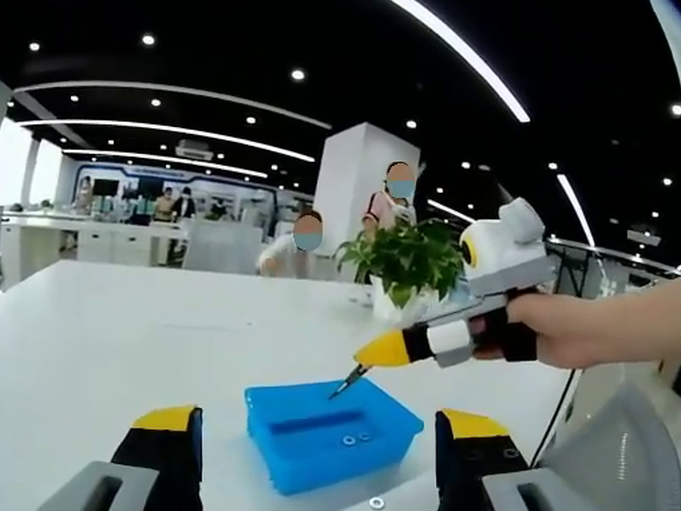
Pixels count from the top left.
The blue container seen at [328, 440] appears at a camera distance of 0.28m.
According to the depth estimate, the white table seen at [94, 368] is 0.26m from the camera.
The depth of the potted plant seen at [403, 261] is 0.75m.
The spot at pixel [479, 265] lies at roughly 0.22m from the camera.
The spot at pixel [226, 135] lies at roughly 4.27m from the camera.
